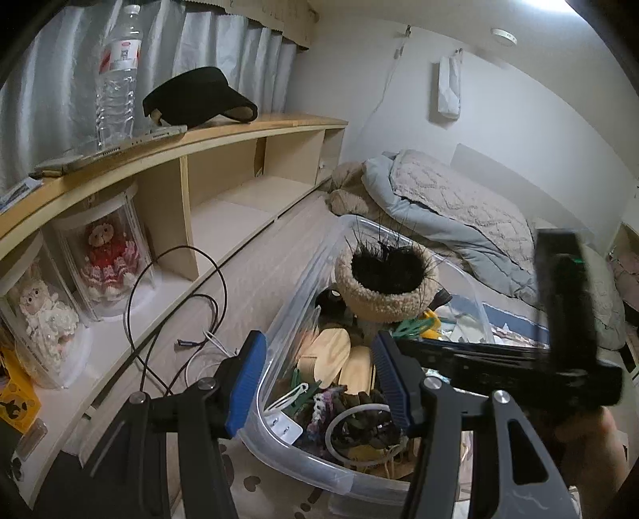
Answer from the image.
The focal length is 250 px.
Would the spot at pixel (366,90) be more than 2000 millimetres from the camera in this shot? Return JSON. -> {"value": false}
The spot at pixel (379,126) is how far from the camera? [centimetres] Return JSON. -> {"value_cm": 103}
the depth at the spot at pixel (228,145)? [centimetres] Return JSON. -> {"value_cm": 72}
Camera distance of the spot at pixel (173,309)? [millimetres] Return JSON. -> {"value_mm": 417}
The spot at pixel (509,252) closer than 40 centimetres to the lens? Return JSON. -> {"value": false}
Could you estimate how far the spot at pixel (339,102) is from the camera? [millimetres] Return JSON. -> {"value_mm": 1017}
